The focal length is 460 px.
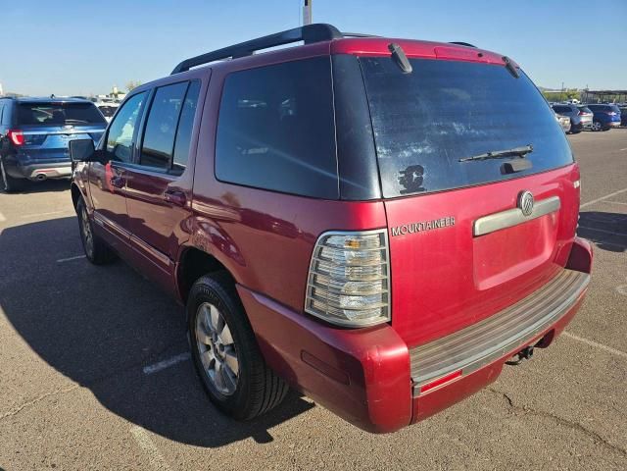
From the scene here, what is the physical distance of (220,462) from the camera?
91.7 inches

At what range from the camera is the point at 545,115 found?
2.69 meters

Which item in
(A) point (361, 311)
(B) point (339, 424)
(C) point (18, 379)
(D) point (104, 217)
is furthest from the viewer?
(D) point (104, 217)

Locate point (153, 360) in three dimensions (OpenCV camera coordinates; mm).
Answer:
(-1139, 889, 3287)

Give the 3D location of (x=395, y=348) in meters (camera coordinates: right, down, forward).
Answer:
(0.31, 0.43, 1.76)

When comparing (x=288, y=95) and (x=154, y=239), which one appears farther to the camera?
(x=154, y=239)

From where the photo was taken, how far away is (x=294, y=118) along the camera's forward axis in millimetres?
2057

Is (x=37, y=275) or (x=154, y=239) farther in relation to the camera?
(x=37, y=275)

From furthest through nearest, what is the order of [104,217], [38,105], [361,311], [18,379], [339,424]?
[38,105]
[104,217]
[18,379]
[339,424]
[361,311]

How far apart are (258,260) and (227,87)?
1013 mm

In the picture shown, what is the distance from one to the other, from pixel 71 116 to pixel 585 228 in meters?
9.54

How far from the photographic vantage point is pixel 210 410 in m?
2.75

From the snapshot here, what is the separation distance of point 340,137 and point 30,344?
10.2ft

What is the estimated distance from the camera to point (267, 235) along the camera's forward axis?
6.77 feet

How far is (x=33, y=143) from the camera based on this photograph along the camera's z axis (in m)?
9.09

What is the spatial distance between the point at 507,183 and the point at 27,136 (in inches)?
378

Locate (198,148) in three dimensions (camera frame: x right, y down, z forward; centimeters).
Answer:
(-66, -50, 265)

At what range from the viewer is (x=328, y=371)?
1.85m

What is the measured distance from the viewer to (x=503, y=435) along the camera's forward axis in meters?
2.44

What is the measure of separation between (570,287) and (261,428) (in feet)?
6.28

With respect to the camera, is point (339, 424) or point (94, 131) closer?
point (339, 424)

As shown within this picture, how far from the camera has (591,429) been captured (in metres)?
2.47

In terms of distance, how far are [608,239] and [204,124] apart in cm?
543
